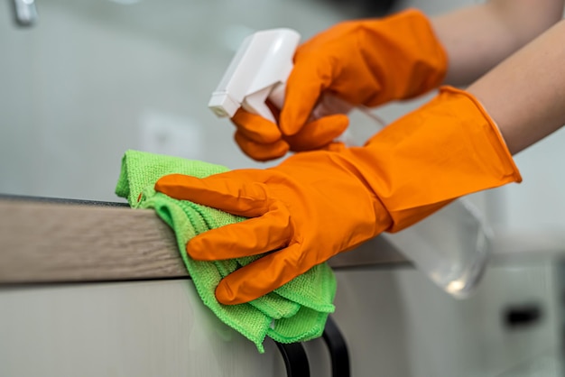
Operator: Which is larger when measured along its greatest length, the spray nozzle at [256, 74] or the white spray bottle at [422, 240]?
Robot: The white spray bottle.
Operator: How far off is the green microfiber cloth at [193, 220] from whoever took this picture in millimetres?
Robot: Roughly 554mm.
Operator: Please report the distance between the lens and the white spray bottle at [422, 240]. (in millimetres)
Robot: Roughly 883mm.
